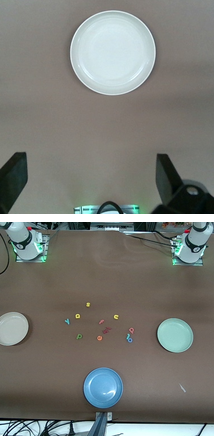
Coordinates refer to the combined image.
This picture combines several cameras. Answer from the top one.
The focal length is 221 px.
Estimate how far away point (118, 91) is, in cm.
54.4
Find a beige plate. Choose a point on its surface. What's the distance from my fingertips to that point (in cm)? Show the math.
Where the fingertips would meet: pixel (93, 158), depth ≈ 16.4 cm
Beige plate: pixel (113, 53), depth ≈ 53.0 cm
Ahead = object depth - fingertip depth = 53.0 - 16.4 = 36.6 cm
Right of the fingertips ≈ 2.4 cm
Down from the fingertips ≈ -12.0 cm
Distance = √(ahead² + right² + down²) = √(36.6² + 2.4² + (-12.0)²) = 38.6 cm
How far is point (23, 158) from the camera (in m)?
0.142
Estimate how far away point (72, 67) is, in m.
0.543
